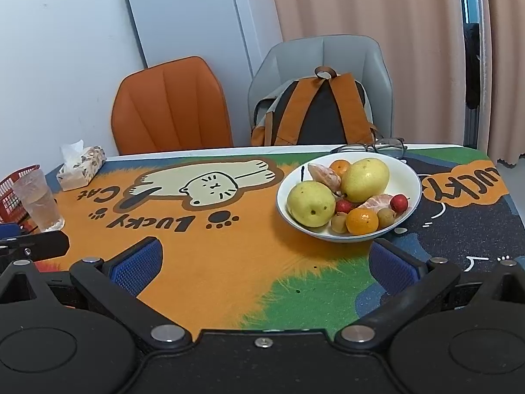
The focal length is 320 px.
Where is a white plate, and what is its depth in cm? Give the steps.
Pixel: (405, 182)
Endpoints: (276, 197), (420, 197)
Span in pixels = 420 - 276 = 144 px
True span ≈ 20.1 cm
Distance = focal length * true span / span in pixels = 320 * 20.1 / 144 = 44.7 cm
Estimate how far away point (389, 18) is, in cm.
137.7
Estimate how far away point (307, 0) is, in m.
1.466
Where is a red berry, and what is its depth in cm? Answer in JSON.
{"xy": [400, 204], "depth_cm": 39.3}
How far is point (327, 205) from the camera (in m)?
0.400
